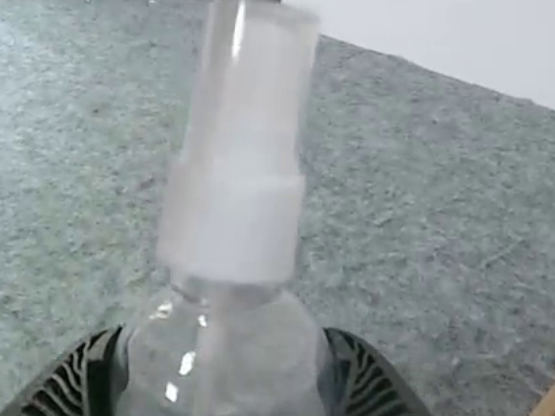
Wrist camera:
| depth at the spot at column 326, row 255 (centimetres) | 30.3 |
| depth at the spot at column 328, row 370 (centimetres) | 11.9 |
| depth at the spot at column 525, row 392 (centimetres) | 24.7 |
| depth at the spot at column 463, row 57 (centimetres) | 43.7 |
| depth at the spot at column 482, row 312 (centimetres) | 27.8 |
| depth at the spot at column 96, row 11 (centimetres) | 52.0 |
